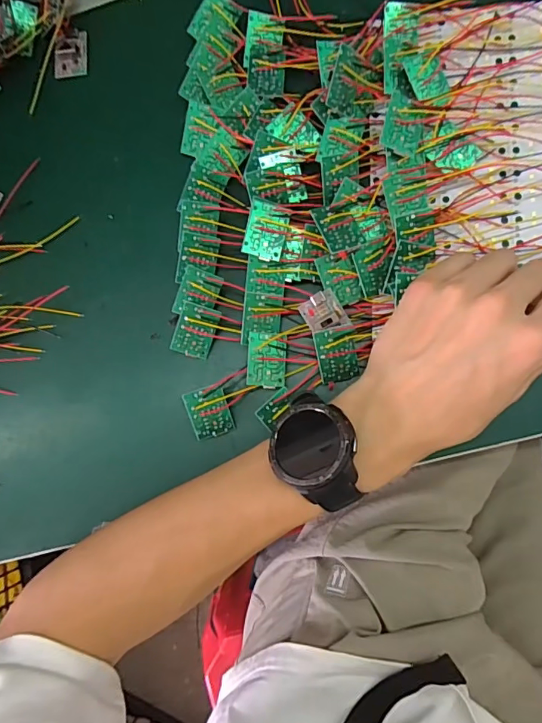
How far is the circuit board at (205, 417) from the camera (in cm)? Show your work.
Edge pixels: (200, 389), (217, 437)
Real size ≈ 3.4 cm
Size in pixels = √((217 - 200)² + (437 - 389)²) = 51 px
Focal length ≈ 470 px
Depth = focal length · real size / size in pixels = 470 · 3.4 / 51 = 31.3 cm
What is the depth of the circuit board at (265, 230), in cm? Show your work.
Edge pixels: (272, 204), (259, 260)
Real size ≈ 3.7 cm
Size in pixels = √((272 - 259)² + (260 - 204)²) = 57 px
Depth = focal length · real size / size in pixels = 470 · 3.7 / 57 = 30.5 cm
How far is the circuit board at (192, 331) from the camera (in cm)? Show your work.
Edge pixels: (204, 305), (187, 357)
Real size ≈ 3.7 cm
Size in pixels = √((204 - 187)² + (357 - 305)²) = 55 px
Depth = focal length · real size / size in pixels = 470 · 3.7 / 55 = 31.6 cm
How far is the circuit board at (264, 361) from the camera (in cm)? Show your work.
Edge pixels: (267, 334), (267, 389)
Real size ≈ 3.7 cm
Size in pixels = 389 - 334 = 55 px
Depth = focal length · real size / size in pixels = 470 · 3.7 / 55 = 31.6 cm
